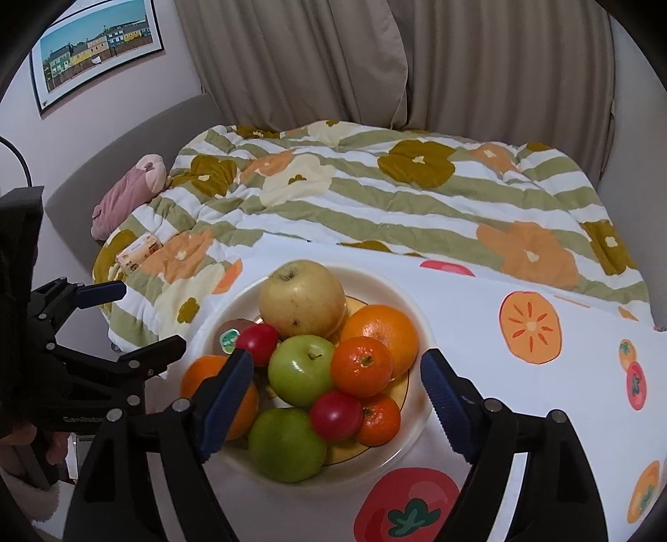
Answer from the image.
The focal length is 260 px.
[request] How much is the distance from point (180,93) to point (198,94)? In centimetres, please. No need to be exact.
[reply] 11
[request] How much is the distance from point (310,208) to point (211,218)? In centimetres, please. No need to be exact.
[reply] 34
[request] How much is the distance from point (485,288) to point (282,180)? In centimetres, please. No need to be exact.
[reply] 73
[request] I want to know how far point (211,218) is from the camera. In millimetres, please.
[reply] 744
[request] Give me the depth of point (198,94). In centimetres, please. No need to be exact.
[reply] 98
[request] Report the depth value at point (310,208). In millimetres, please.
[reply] 672
